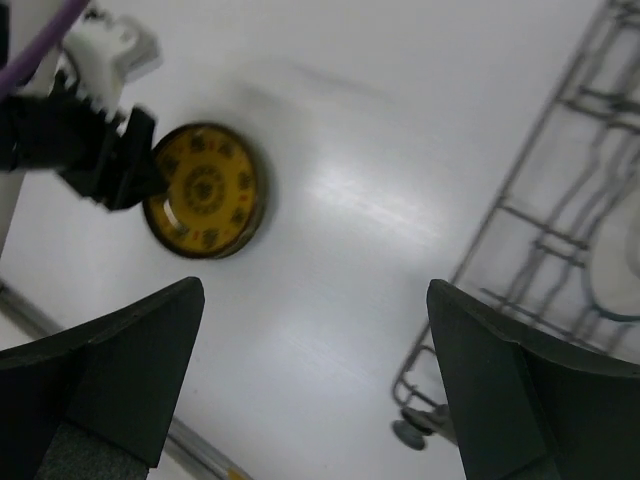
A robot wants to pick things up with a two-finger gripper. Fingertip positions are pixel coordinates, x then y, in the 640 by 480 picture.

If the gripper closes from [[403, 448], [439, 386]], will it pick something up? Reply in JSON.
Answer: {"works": true}

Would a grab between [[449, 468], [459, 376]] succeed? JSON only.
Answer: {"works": false, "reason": "slips"}

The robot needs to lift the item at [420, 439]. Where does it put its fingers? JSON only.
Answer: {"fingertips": [[400, 447], [444, 390]]}

